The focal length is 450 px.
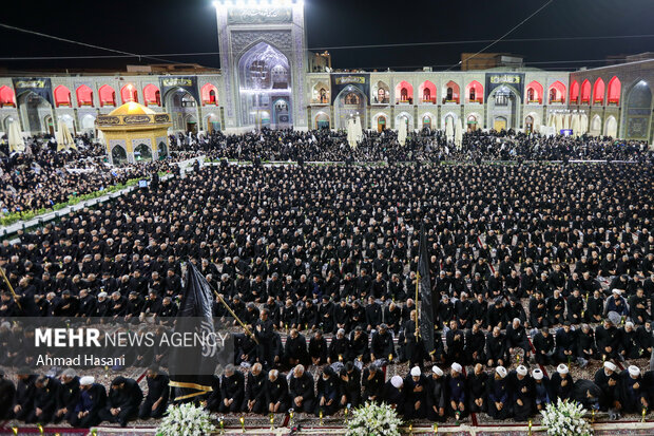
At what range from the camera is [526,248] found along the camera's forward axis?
11.7 metres

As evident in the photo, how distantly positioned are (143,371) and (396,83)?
134 ft

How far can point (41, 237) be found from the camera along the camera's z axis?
13367 mm

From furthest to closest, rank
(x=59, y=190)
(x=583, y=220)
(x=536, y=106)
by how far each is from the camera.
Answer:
(x=536, y=106) → (x=59, y=190) → (x=583, y=220)

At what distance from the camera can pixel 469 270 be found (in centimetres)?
1073

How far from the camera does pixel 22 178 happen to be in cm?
2142

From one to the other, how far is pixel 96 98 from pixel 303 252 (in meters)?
42.5

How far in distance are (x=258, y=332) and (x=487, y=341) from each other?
3.75 m

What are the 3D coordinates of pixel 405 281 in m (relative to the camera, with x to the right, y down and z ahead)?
(1.88, 1.51, 10.87)

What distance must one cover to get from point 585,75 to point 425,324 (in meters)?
41.7

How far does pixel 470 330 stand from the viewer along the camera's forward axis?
745cm

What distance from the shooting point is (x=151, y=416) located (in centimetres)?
628

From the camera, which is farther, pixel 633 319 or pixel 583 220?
pixel 583 220

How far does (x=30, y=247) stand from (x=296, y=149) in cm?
1851

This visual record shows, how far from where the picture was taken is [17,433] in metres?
5.91

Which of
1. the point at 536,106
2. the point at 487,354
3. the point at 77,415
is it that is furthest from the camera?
the point at 536,106

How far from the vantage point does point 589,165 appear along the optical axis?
23.2m

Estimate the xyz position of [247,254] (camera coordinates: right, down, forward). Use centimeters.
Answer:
(-218, 101, 1241)

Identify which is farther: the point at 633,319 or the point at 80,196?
the point at 80,196

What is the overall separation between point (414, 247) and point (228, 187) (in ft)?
33.5

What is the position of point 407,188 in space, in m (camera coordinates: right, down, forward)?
(3.20, -1.17, 18.03)

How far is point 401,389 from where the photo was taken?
612 centimetres
